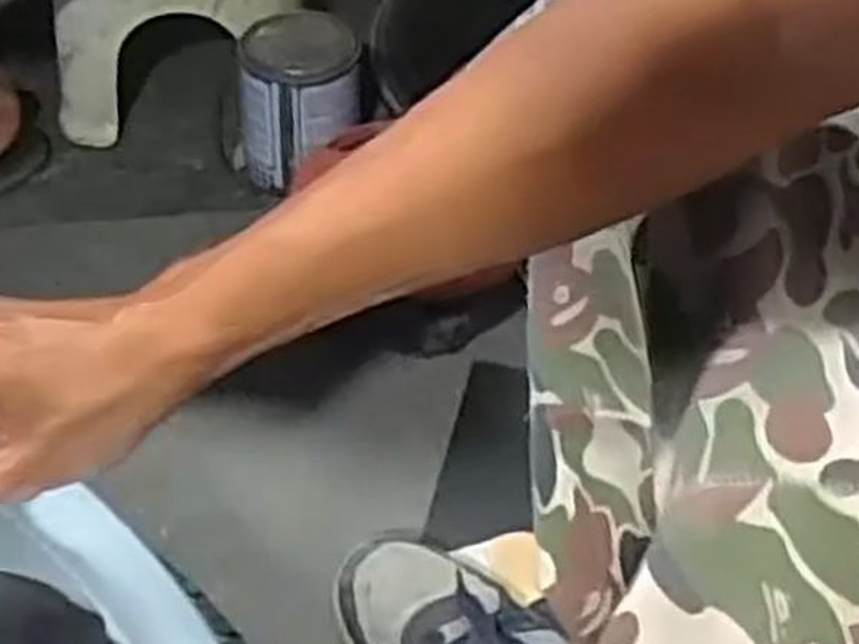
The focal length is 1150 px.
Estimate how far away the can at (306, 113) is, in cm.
103.0
